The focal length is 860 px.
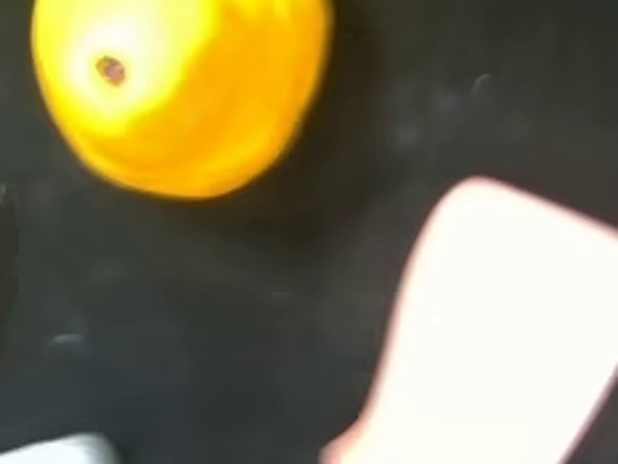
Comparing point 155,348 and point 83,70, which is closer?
point 83,70

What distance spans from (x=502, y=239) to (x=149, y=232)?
0.093 meters

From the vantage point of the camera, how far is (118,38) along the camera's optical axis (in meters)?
0.151

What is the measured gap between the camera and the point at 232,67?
0.546 ft

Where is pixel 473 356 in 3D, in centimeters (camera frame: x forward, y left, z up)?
(20.0, -3.8, -2.9)

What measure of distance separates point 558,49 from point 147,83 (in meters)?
0.115

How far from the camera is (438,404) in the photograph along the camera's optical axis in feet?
0.666

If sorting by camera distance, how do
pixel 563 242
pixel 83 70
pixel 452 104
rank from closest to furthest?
pixel 83 70 < pixel 563 242 < pixel 452 104

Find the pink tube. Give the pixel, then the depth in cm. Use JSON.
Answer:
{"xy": [513, 406], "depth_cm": 20.0}

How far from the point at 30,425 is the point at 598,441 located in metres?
0.154

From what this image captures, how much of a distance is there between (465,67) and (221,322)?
0.092m

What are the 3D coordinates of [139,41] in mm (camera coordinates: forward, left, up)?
(152, 30, 33)

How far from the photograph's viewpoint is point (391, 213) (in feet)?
0.743

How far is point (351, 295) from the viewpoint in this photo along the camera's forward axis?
0.228 m

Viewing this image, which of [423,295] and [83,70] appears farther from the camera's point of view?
[423,295]

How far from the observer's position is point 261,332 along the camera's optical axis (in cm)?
23.0

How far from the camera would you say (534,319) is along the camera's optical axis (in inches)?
7.77

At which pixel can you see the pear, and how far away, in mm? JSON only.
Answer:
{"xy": [181, 35], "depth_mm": 154}

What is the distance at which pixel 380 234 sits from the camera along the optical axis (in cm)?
22.7
